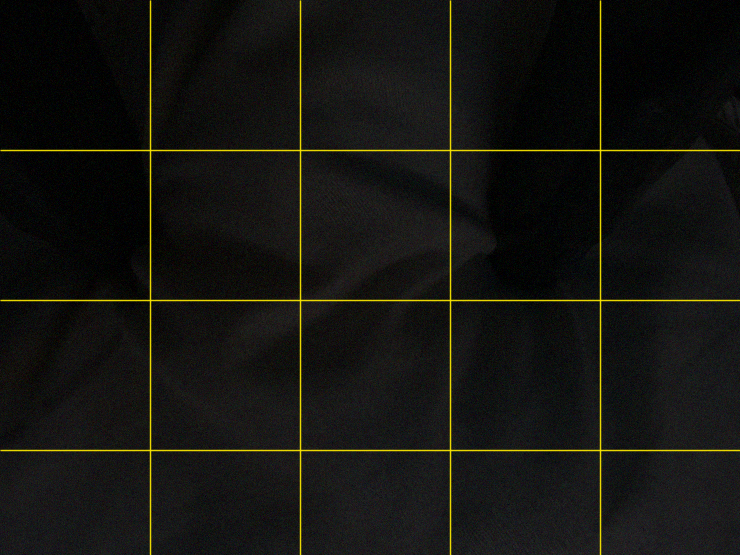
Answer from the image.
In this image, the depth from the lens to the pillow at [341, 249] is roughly 7.3 centimetres.
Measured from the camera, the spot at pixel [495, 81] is 8.7 centimetres away.
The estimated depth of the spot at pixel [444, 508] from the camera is 6.7 centimetres.
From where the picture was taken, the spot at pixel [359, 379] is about 6.8 centimetres away.
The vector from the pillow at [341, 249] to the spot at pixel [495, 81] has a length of 4.1 centimetres.
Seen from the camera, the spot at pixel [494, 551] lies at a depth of 6.6 centimetres.
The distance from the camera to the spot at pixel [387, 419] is 6.8 centimetres.
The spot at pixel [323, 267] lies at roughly 7.2 centimetres from the camera.
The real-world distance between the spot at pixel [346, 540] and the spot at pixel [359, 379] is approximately 2.0 centimetres.
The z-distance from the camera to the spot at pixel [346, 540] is 6.5 centimetres.
